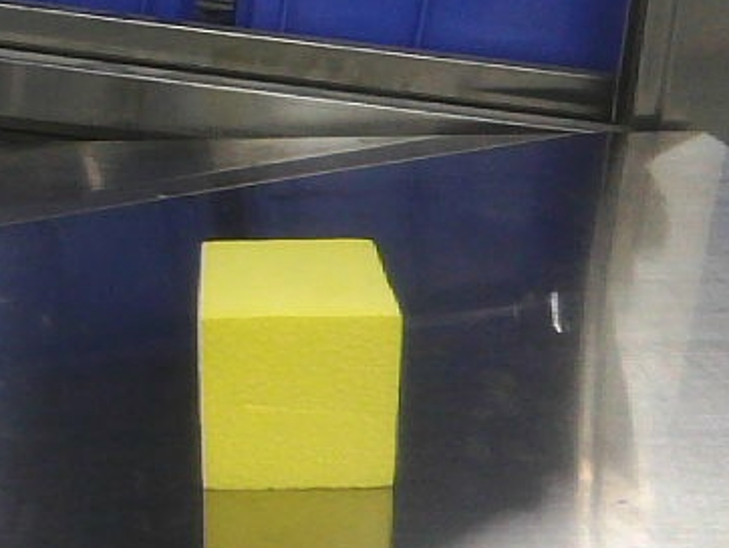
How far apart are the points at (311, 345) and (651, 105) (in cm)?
48.1
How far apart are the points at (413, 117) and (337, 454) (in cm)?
44.3
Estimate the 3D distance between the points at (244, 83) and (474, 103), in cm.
16.5
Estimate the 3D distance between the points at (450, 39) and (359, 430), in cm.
49.8
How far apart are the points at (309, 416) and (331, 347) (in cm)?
2.3
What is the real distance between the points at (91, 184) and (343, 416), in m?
0.43
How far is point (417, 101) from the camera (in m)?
0.70
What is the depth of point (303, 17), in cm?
72.5
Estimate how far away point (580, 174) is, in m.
0.77
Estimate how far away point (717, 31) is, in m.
0.64
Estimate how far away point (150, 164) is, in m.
0.69
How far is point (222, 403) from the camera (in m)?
0.30
